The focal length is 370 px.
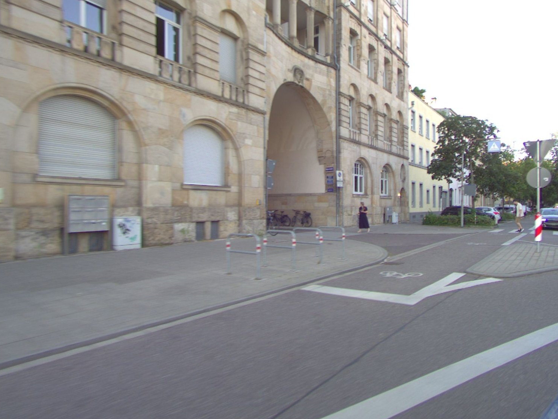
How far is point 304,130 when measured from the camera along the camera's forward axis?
947 inches

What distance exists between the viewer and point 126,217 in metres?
11.4

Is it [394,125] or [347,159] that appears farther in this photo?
[394,125]

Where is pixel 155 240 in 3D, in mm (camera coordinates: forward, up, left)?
(12329, -998, 4089)

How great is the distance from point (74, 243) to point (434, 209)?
33.8m

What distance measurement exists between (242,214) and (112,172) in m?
5.75

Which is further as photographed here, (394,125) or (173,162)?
(394,125)

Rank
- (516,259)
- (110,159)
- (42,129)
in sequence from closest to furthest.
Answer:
(516,259)
(42,129)
(110,159)

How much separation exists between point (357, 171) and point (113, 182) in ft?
59.1

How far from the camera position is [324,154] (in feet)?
75.8

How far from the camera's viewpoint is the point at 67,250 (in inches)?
400

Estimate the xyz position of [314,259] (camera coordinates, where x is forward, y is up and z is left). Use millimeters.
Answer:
(9650, -1252, -931)

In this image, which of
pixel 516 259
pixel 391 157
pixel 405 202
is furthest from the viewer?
pixel 405 202

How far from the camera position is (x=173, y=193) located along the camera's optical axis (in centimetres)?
1324

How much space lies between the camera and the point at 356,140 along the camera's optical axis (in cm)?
2444

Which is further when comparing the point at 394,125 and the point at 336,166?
the point at 394,125

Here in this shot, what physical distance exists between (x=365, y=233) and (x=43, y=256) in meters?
14.1

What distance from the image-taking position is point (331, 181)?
75.8 ft

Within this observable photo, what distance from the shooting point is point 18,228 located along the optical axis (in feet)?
30.8

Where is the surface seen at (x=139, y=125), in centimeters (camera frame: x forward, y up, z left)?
(1195, 261, 450)

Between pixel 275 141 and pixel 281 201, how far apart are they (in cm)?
404

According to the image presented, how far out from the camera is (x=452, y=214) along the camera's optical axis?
95.1ft

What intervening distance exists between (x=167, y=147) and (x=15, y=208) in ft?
16.1
